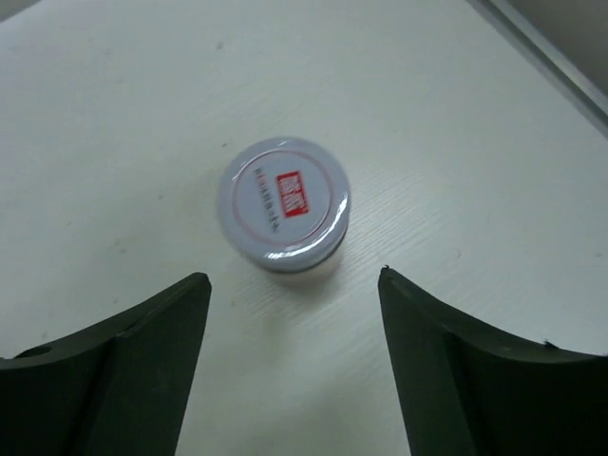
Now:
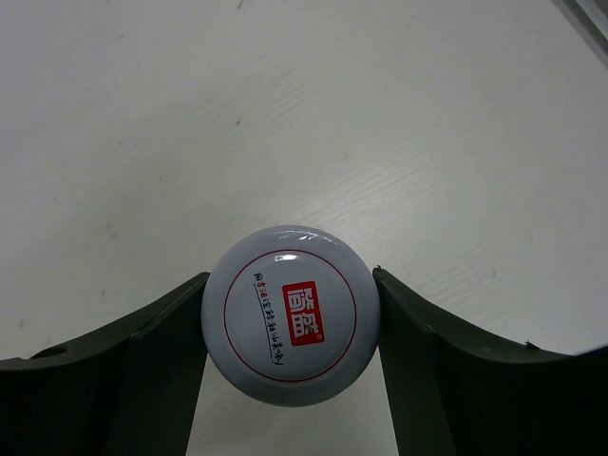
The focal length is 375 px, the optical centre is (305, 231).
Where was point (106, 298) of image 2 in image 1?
[119, 306]
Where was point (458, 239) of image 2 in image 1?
[425, 228]
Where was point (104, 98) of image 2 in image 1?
[107, 133]
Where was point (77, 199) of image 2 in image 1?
[88, 221]
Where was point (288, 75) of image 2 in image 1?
[266, 100]
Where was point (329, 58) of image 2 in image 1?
[300, 83]
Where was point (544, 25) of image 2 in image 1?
[483, 40]
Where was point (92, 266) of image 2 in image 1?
[105, 279]
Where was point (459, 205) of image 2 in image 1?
[423, 198]
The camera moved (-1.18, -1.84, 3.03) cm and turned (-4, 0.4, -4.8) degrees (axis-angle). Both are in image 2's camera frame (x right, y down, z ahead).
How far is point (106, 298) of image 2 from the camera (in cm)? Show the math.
Same point in image 1: (119, 306)
Lens distortion: small
Without the rotation = (119, 306) rotated by (4, -0.4, 4.8) degrees = (113, 264)
Disparity in y = 264 - 298 = -34 px
Pixels from centre = 264 - 231 = 33 px
Depth = (focal length * move down - pixels from centre * move ahead) / disparity = (375 * (-1.84) - 33 * 3.03) / (-34) = (-690 - 99.99) / (-34) = -789.99 / (-34) = 23.2 cm
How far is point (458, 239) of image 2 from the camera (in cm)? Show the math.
Same point in image 1: (425, 228)
Lens distortion: small
Without the rotation = (425, 228) rotated by (4, -0.4, 4.8) degrees = (423, 212)
Disparity in x = 423 - 458 = -35 px
Pixels from centre = 423 - 305 = 118 px
Depth = (focal length * move right - pixels from centre * move ahead) / disparity = (375 * (-1.18) - 118 * 3.03) / (-35) = (-442.5 - 357.54) / (-35) = -800.04 / (-35) = 22.9 cm
